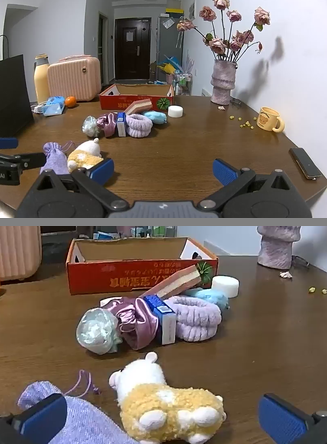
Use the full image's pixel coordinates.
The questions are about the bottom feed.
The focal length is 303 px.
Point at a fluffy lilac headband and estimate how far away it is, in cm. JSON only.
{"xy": [197, 321], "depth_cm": 45.9}
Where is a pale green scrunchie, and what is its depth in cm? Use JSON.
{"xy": [97, 332], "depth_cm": 40.3}
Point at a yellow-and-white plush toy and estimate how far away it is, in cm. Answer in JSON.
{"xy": [165, 404], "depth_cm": 27.3}
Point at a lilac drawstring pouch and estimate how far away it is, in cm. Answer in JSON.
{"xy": [85, 428], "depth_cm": 25.4}
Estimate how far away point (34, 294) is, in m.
0.61
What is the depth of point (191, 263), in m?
0.64
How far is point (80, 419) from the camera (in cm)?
26.1
